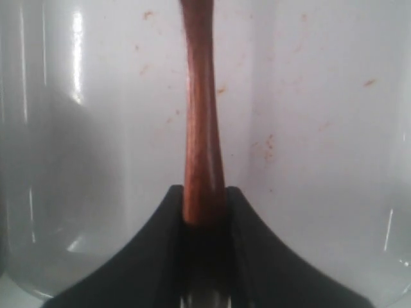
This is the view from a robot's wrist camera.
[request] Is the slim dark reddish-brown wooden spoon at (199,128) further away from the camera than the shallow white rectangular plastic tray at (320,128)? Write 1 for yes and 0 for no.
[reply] 0
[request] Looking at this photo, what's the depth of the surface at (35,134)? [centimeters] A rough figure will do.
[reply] 16
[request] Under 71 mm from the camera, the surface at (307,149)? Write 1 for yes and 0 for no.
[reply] 0
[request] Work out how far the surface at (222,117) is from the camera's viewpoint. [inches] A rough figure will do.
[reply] 6
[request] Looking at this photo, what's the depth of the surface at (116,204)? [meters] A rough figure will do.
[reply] 0.17
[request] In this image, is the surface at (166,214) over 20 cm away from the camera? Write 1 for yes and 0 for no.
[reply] 0
